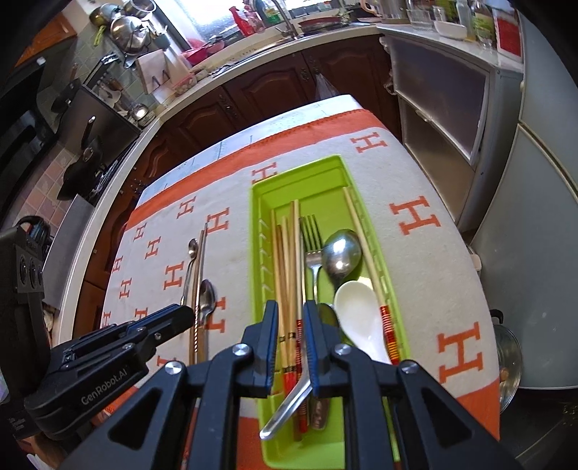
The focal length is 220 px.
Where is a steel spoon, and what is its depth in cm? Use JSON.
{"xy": [341, 253], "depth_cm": 20.9}
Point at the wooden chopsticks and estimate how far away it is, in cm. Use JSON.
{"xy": [287, 260], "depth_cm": 23.8}
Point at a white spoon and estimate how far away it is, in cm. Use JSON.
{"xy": [356, 307], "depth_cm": 18.2}
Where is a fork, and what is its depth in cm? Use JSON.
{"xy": [313, 239], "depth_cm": 23.4}
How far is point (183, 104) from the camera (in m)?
0.766
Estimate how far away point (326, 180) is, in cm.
26.2
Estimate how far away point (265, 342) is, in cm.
8.8
